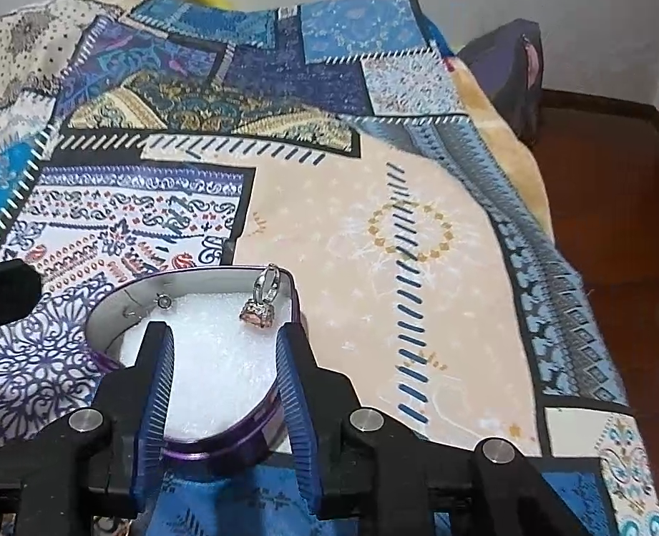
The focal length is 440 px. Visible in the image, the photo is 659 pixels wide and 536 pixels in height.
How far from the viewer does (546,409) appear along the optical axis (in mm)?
194

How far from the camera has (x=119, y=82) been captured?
0.402 meters

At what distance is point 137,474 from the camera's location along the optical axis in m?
0.062

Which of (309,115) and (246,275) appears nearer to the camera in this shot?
(246,275)

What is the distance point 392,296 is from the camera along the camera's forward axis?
0.783 ft

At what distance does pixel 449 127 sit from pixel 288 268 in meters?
0.351

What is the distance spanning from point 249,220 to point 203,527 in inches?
7.36

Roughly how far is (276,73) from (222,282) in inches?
19.05

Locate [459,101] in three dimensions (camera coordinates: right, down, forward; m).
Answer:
(0.183, -0.212, 0.544)

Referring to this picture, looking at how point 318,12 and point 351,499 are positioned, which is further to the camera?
point 318,12

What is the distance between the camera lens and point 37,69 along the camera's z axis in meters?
0.442

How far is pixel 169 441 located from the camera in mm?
144

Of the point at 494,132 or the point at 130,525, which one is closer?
the point at 130,525

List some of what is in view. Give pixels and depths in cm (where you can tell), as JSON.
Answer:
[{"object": "wooden floor", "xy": [612, 213]}, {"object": "small earring", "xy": [165, 300], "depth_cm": 21.0}, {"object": "heart-shaped purple box", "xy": [215, 453], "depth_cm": 15.1}, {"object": "pink stone", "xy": [262, 310], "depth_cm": 20.3}]

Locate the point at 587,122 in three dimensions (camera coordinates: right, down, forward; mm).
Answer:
(1136, -555, 1573)

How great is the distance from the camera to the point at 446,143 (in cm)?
48.5

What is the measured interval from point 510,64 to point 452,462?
4.587 ft

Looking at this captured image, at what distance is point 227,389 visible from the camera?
175 mm
